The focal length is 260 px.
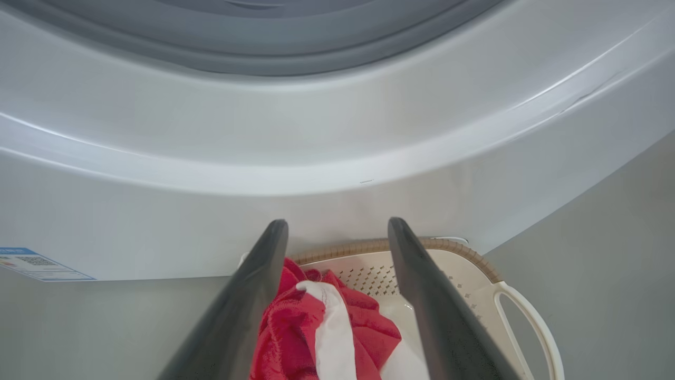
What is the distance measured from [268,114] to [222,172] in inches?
2.38

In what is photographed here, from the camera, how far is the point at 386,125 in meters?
0.160

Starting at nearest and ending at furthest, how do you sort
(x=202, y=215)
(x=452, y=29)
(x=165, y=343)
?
(x=452, y=29) < (x=202, y=215) < (x=165, y=343)

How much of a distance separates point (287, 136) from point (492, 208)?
0.672ft

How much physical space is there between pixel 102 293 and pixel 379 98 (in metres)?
0.437

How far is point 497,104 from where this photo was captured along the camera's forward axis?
0.147 metres

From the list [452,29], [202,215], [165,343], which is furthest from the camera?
[165,343]

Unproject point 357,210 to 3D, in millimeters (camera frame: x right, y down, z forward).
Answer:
(17, 24, 216)

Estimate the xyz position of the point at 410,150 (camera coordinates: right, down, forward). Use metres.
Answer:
(0.050, -0.022, 0.174)

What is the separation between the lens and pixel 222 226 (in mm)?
220

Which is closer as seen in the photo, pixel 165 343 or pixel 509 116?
pixel 509 116

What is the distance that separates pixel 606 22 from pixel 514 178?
0.369 feet

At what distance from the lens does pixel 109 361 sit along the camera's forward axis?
29.1 centimetres

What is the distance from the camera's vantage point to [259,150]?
0.166m

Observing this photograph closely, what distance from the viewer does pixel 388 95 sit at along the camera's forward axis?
0.144 m

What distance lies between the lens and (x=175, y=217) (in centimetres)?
20.2

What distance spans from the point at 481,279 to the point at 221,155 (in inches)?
10.11

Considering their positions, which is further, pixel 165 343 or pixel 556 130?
pixel 165 343

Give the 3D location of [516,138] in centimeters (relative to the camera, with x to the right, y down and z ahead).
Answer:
(10.8, -2.7, 15.3)

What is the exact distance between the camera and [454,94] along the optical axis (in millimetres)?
145

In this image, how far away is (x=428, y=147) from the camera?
0.171 m

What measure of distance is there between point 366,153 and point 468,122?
2.60 inches

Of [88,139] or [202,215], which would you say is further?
[202,215]
